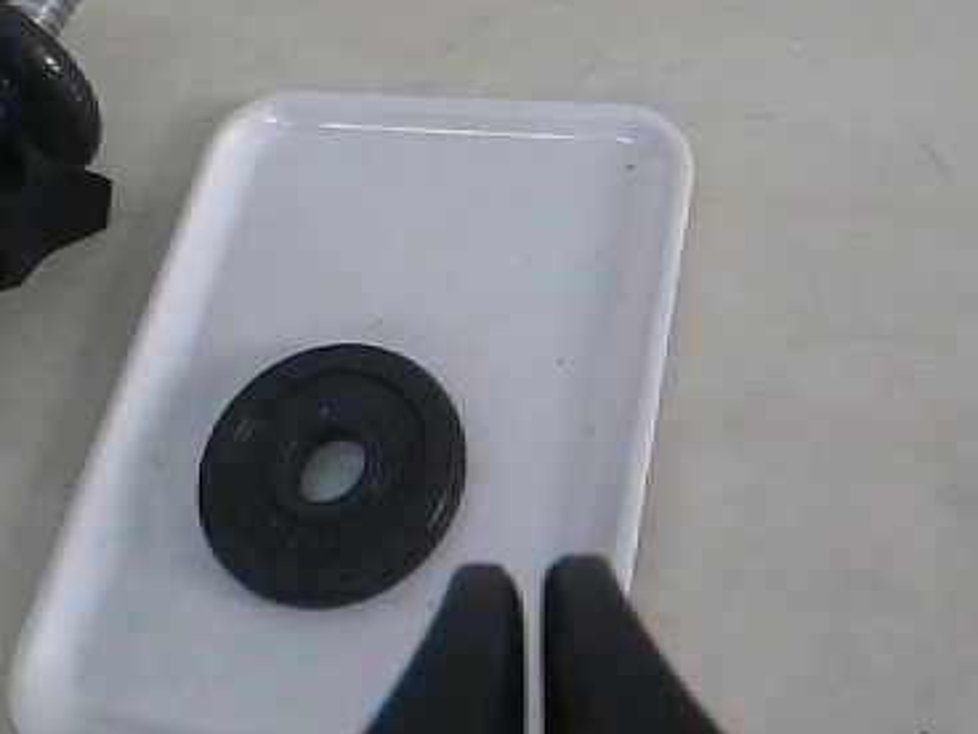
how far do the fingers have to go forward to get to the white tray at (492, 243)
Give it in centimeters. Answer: Still 36.3 cm.
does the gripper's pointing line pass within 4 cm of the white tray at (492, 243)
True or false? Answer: false
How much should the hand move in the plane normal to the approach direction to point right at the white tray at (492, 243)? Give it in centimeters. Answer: The gripper should go 0.8 cm left and 7.8 cm down.
